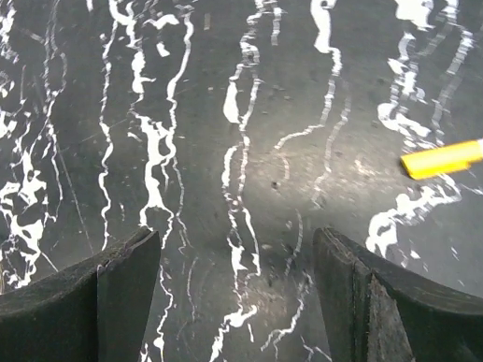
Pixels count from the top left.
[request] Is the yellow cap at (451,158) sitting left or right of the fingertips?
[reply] right
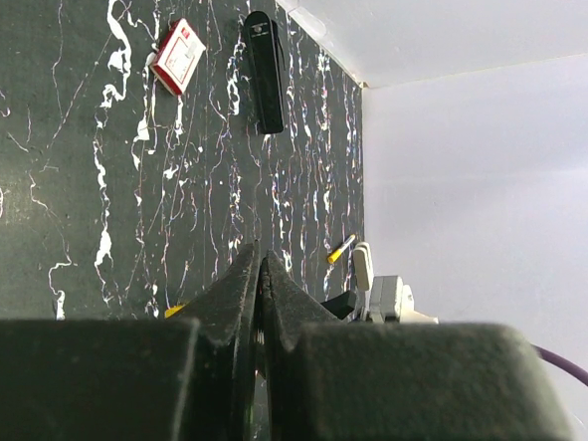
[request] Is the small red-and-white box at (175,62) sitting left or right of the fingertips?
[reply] left
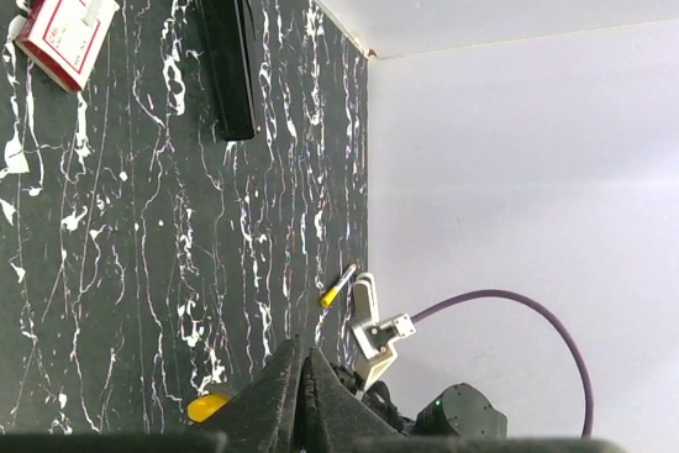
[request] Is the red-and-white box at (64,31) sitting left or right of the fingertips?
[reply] left
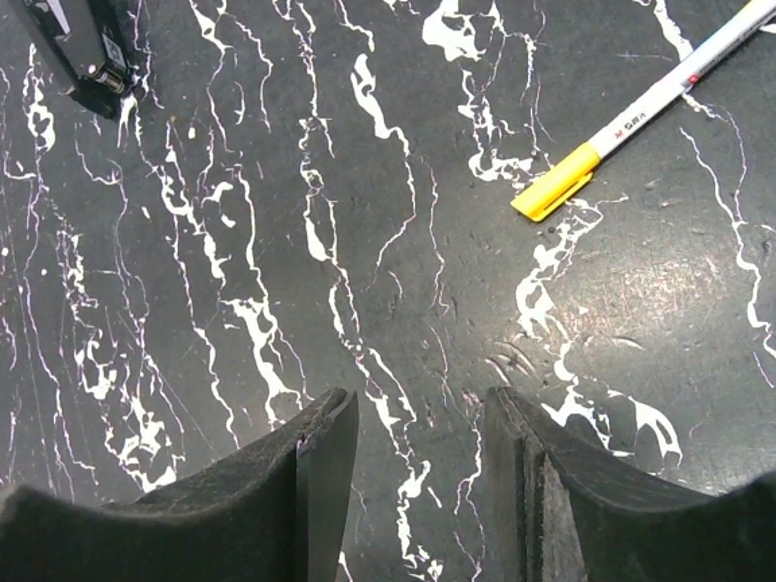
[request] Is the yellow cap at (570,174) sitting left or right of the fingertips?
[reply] right
